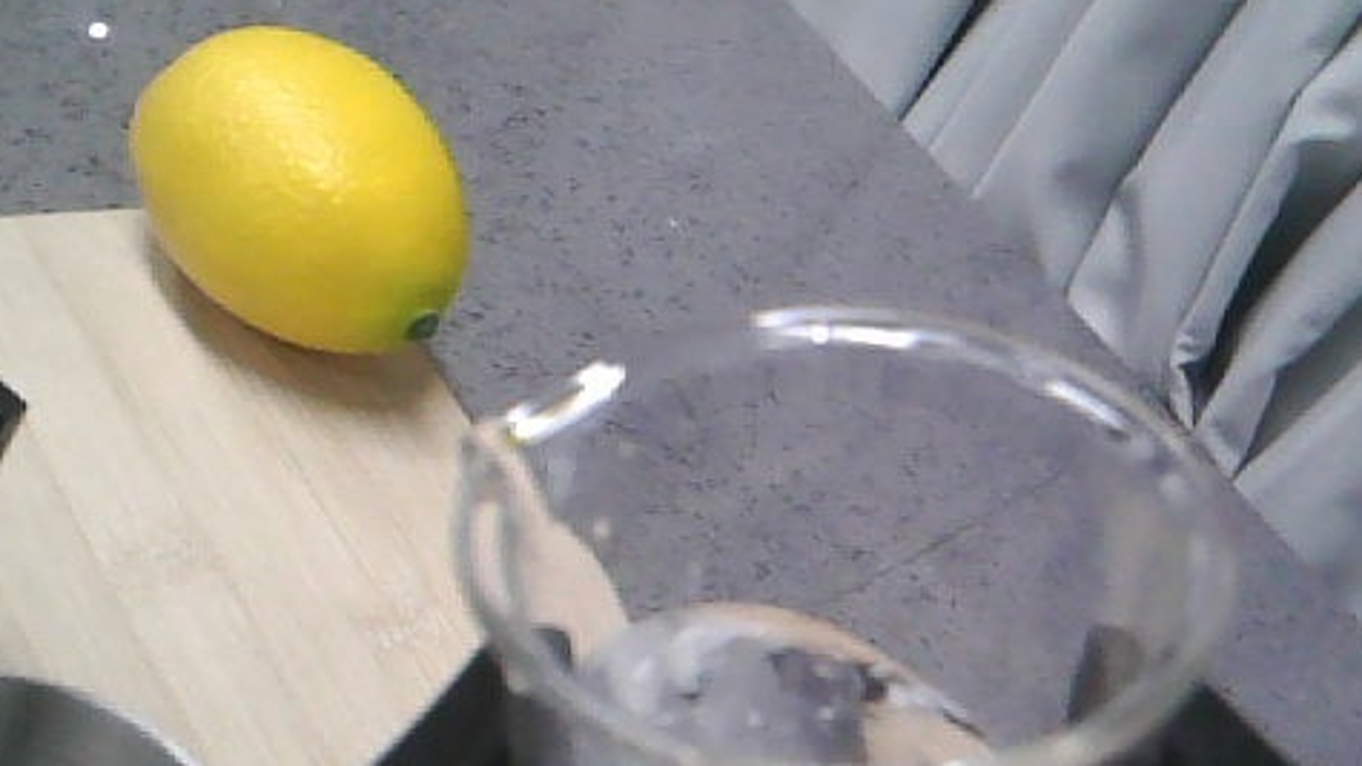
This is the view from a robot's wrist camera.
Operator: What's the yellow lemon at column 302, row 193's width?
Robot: approx. 81 millimetres
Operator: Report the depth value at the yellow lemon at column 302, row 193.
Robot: approx. 305 millimetres
